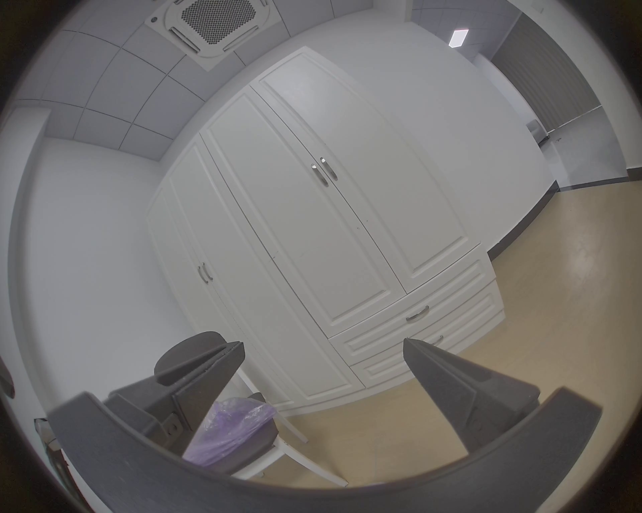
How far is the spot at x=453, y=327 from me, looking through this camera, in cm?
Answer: Roughly 62.6 cm.
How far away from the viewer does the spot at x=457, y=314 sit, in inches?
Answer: Around 24.3 in.
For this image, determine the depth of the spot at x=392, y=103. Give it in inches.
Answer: Its depth is about 22.0 in.
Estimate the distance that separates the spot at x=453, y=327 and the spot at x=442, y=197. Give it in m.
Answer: About 0.565 m, straight-line.
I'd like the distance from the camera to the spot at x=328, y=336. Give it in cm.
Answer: It's 74.4 cm away.
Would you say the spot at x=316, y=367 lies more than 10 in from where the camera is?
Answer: yep
